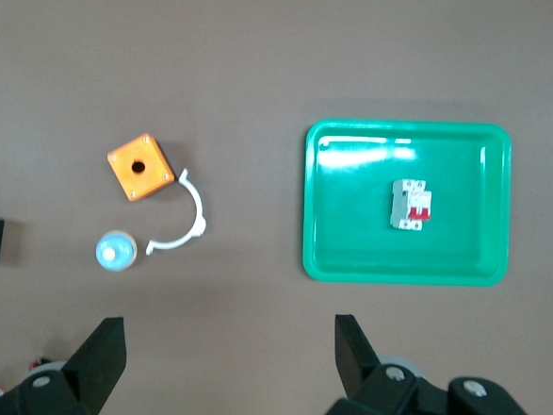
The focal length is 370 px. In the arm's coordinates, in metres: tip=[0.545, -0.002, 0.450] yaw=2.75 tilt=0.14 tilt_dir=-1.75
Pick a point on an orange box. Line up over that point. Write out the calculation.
Orange box: pixel (141, 169)
Spot straight below the gripper: (253, 231)
Offset right in the image: about -0.169 m
Offset up in the image: about 0.103 m
Image right, in the arm's axes = (cos(yaw), sin(yaw)) = (cos(2.75), sin(2.75)) = (-0.924, 0.382)
Image up, in the arm's axes = (-sin(yaw), cos(yaw)) = (-0.382, -0.924)
Move = offset right * image right + offset up * image up = -0.169 * (-0.924, 0.382) + 0.103 * (-0.382, -0.924) = (0.117, -0.160) m
Target = tip + move = (0.545, -0.002) + (0.117, -0.160) = (0.662, -0.162) m
Distance to move = sqrt(0.117^2 + (-0.160)^2) = 0.198 m
Lined up to begin with (within 0.02 m)? 0.198 >= 0.02, so no
